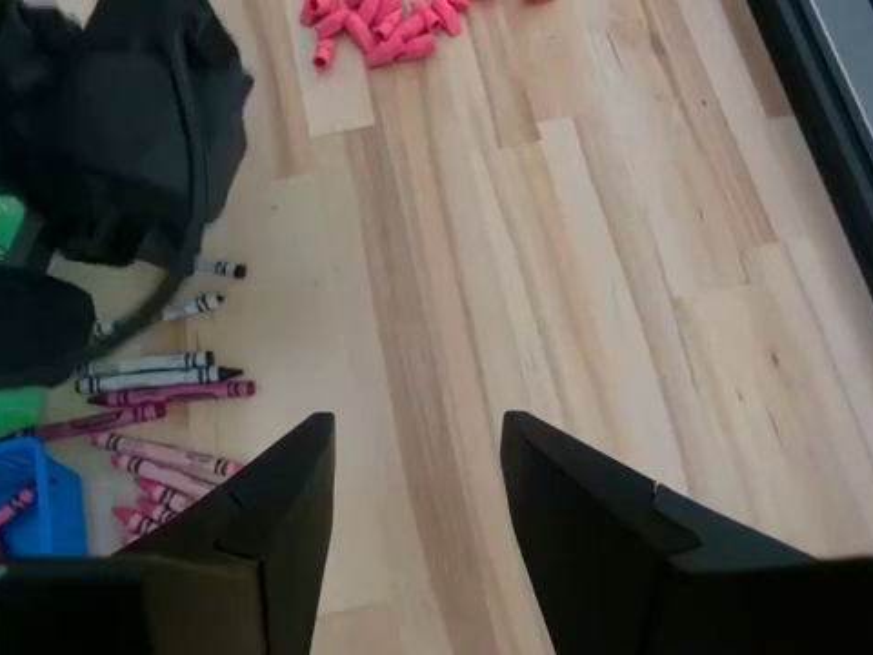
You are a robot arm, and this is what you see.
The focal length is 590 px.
<question>Swinging the camera left or right: which one points it more at the maroon crayon at pixel (x=240, y=388)?
1) left
2) right</question>
<answer>1)</answer>
<question>If you cut the picture in two and binned the half with the maroon crayon at pixel (x=240, y=388), which half, right or left, did you bin?
1) right
2) left</question>
<answer>2)</answer>
<question>With pixel x increasing to the right, is the image centre's x minus the pink crayon at pixel (x=188, y=484)'s x-coordinate negative or positive?
1) positive
2) negative</question>
<answer>1)</answer>
